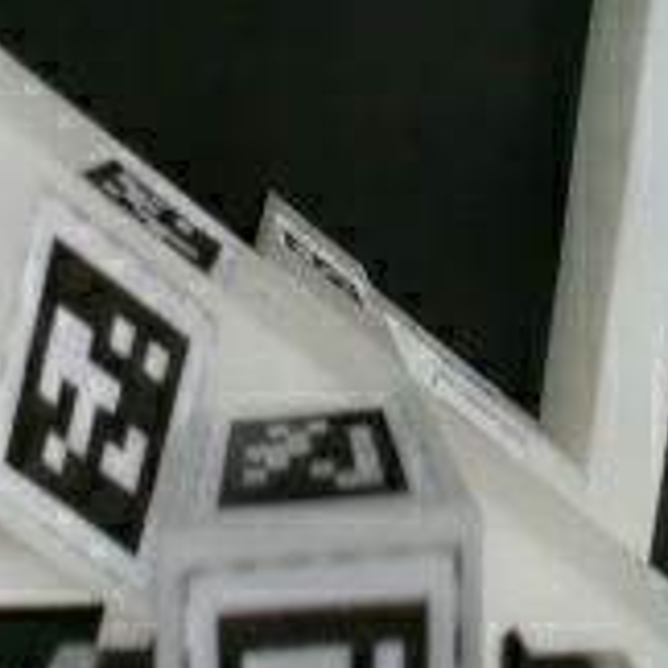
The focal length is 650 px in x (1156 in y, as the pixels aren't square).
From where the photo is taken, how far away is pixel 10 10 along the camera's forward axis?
17.2 cm

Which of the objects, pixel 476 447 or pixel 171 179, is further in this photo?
pixel 171 179

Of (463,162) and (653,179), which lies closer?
(653,179)

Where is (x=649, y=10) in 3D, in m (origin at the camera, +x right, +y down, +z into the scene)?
(0.074, -0.043, 0.159)

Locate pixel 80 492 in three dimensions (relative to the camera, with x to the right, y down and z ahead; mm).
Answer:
(-36, 13, 90)

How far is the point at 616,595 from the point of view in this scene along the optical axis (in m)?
0.10

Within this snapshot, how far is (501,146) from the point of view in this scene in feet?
0.62

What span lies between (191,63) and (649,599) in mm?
132

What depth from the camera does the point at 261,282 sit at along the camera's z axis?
0.316ft

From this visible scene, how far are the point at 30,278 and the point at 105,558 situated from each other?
2.4cm

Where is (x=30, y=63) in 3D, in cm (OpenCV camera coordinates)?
(-8.3, -4.1, 17.4)

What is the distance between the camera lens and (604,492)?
6.80 inches

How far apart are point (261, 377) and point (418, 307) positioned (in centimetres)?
10.9

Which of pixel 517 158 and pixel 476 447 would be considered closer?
pixel 476 447

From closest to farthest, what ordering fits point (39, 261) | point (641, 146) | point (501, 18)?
1. point (39, 261)
2. point (641, 146)
3. point (501, 18)

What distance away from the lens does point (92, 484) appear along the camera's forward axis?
90mm

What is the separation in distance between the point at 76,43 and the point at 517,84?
0.402ft

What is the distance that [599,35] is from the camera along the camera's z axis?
0.588 ft

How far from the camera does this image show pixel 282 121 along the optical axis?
0.598ft

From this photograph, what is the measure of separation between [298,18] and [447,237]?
0.06 metres

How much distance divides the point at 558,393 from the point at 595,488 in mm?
19

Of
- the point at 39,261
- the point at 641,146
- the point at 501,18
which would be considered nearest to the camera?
the point at 39,261

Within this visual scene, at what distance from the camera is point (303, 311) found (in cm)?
9.3
